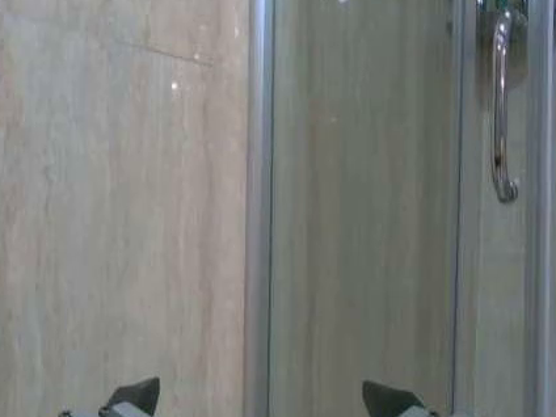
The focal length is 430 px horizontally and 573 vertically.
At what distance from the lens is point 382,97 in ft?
2.050

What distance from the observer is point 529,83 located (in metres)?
0.499

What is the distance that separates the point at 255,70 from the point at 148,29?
20.4 centimetres

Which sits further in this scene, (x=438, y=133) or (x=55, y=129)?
(x=55, y=129)

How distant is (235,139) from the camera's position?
0.798 metres

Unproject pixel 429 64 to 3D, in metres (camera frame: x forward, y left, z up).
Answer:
(0.568, -0.189, 0.135)

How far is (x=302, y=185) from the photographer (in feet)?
2.476

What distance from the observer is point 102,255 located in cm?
64.3

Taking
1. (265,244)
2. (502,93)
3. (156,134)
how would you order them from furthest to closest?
(265,244) > (156,134) > (502,93)

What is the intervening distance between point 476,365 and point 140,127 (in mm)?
542

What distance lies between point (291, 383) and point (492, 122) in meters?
0.443

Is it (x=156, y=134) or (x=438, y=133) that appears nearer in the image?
(x=438, y=133)

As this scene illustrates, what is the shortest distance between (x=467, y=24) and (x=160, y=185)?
471mm

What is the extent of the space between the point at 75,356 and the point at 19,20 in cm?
37.3

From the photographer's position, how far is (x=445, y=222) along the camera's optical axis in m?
0.537

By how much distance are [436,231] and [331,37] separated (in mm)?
303

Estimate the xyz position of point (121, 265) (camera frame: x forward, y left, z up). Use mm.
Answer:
(660, 252, -68)

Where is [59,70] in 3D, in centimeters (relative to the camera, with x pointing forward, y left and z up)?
(61.3, 32.3, 15.3)

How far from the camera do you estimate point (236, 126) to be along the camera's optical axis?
0.799 m

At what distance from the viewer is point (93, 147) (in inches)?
25.17

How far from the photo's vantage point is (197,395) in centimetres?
73.6

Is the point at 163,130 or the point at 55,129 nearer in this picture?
the point at 55,129

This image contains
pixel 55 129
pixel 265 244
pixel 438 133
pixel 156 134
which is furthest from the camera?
pixel 265 244
